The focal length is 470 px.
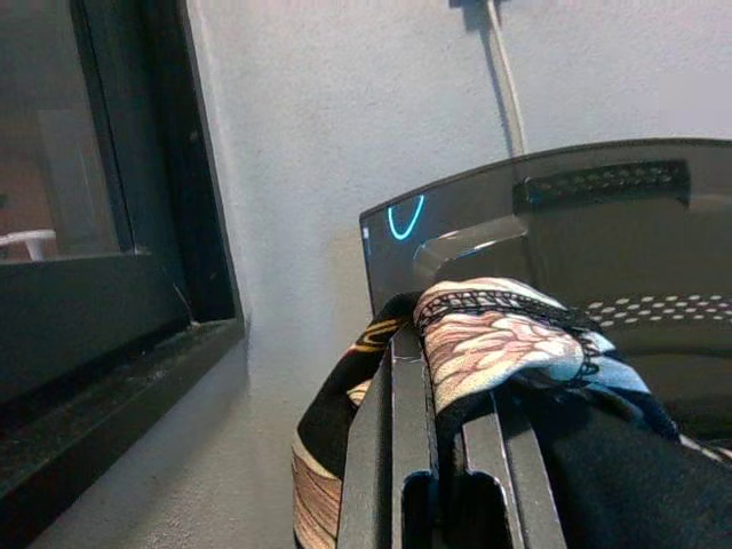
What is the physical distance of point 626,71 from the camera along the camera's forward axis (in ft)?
2.156

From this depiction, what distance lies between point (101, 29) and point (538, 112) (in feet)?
1.799

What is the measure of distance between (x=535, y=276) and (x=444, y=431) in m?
0.391

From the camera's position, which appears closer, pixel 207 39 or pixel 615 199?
pixel 615 199

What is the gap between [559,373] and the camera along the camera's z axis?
82mm

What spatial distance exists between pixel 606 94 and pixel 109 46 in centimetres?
63.8

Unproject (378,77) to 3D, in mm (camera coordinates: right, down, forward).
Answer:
(11, -278, 659)

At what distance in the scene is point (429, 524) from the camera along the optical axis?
68 millimetres

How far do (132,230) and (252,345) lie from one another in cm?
23.7

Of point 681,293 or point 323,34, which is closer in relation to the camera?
point 681,293

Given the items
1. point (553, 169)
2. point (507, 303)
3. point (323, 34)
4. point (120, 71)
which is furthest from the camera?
point (323, 34)

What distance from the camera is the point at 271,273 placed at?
0.673 metres

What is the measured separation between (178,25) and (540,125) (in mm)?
483

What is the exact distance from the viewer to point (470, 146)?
2.165ft

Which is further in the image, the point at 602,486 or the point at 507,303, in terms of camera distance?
the point at 507,303

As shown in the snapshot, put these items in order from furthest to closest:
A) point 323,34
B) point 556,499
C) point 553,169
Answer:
point 323,34, point 553,169, point 556,499

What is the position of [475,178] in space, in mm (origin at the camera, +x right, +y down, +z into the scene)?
(98, -88, 435)

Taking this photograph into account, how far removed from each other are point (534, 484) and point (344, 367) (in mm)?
58

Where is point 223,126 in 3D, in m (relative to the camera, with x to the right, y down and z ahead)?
(-0.211, -0.212, 0.670)

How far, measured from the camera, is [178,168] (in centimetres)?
56.2

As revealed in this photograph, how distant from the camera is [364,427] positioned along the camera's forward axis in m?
0.076

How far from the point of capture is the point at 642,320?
1.464ft

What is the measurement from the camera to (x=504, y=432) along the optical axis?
0.242 feet
